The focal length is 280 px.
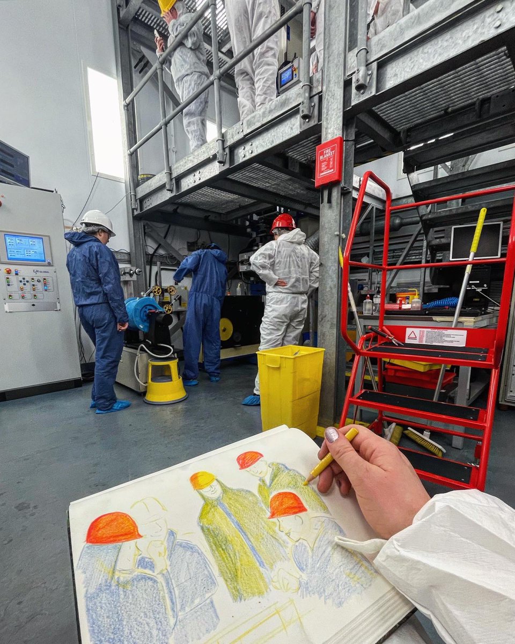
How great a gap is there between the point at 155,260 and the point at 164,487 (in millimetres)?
4151

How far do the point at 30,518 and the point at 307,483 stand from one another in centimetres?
130

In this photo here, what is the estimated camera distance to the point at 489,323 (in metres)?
2.00

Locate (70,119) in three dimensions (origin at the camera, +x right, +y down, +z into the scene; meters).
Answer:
(-2.29, -2.48, 3.39)

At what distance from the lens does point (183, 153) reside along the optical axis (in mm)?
4406

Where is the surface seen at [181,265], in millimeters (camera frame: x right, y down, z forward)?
(-826, -610, 3018)

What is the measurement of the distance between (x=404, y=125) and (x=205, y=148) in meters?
1.71

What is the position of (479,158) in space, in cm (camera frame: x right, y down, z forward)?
(294, -217, 368)

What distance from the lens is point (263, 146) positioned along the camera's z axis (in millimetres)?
2158

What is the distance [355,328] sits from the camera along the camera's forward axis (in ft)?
8.36

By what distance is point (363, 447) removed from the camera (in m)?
0.63

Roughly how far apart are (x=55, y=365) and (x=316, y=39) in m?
3.96

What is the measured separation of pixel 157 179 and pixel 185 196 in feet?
1.41

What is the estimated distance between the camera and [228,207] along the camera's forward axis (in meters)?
4.12

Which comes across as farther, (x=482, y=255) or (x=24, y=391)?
(x=24, y=391)

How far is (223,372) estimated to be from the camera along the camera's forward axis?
355 centimetres

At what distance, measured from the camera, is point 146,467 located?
1.51 m

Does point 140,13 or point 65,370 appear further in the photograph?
point 140,13

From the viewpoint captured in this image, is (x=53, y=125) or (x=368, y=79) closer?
(x=368, y=79)

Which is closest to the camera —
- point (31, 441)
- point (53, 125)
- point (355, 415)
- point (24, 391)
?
point (355, 415)

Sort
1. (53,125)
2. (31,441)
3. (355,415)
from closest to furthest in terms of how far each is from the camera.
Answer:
(355,415), (31,441), (53,125)

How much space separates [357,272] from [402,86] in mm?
3332

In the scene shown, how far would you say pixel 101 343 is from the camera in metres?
2.28
